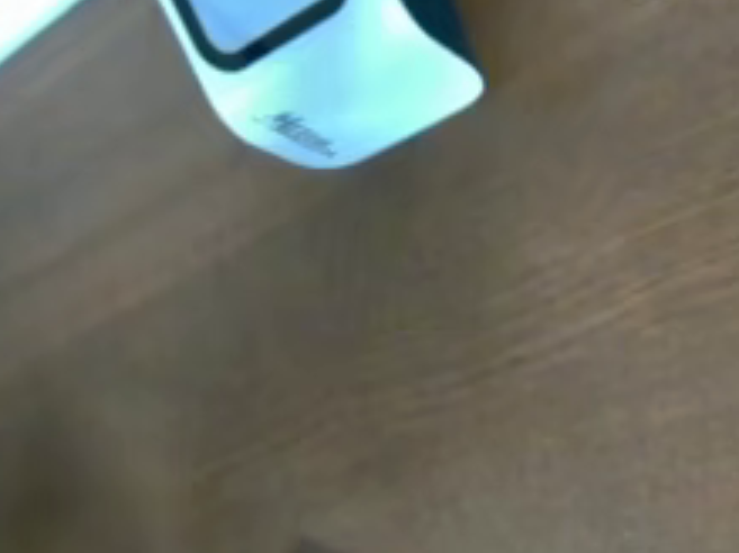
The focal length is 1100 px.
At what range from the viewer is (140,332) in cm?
54.4

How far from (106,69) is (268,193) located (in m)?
0.12

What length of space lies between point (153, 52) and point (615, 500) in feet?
1.00

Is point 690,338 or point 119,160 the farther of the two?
point 119,160

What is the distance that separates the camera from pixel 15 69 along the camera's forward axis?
61.2 cm

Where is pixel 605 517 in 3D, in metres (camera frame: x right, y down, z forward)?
(0.085, 0.087, 0.383)

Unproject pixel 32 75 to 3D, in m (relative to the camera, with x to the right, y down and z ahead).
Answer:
(-0.160, -0.097, 0.602)

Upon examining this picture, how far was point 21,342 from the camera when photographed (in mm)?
601

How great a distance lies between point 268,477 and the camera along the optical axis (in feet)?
1.60

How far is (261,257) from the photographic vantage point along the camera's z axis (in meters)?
0.50

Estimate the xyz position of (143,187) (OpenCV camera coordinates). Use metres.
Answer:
(-0.099, -0.040, 0.547)

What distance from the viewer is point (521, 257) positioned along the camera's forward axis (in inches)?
16.23

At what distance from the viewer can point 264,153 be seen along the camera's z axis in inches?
19.66

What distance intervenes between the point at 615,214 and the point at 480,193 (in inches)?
2.33

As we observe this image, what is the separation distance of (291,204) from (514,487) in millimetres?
159

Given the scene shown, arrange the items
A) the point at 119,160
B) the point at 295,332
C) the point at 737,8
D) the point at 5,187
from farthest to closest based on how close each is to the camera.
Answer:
the point at 5,187 > the point at 119,160 > the point at 295,332 > the point at 737,8

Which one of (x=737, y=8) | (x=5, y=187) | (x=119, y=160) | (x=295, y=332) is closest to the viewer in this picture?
(x=737, y=8)

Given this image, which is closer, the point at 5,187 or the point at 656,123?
the point at 656,123

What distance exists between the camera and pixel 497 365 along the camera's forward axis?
1.365ft

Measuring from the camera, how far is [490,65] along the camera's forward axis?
1.399ft

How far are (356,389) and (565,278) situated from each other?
107 mm

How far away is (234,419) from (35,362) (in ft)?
0.45
